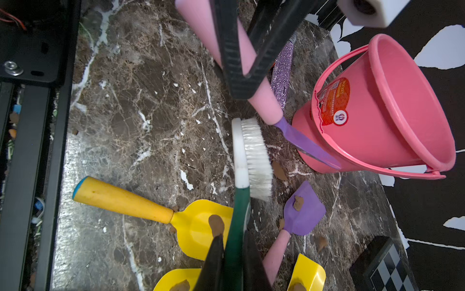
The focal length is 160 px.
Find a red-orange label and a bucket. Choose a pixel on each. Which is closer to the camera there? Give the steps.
Red-orange label: at (333, 96), depth: about 27.6 cm
Bucket: at (373, 117), depth: about 22.1 cm
Depths: 22.1 < 27.6
Closer to the camera: bucket
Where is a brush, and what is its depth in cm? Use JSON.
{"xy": [252, 165], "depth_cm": 12.2}
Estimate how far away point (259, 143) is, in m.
0.139
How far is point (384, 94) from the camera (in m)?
0.200
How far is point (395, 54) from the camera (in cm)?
28.8
